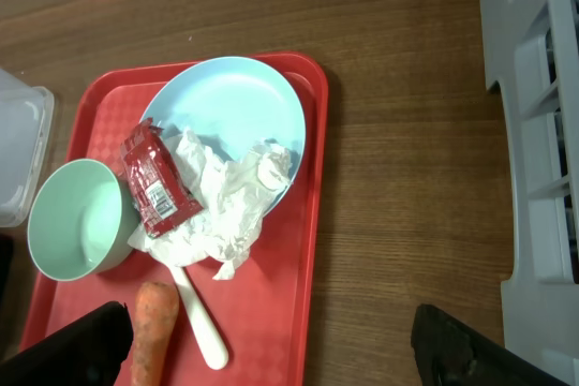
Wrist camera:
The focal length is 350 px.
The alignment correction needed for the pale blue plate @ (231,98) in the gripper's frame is 0.04 metres to the left and 0.01 metres up.
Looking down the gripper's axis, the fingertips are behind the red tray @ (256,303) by 0.16 metres.
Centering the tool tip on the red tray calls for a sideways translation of 0.01 metres to the left.
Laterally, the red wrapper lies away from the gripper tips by 0.09 metres to the left.
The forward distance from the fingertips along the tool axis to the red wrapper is 0.21 metres.
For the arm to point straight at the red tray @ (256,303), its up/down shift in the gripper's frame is 0.14 metres down.
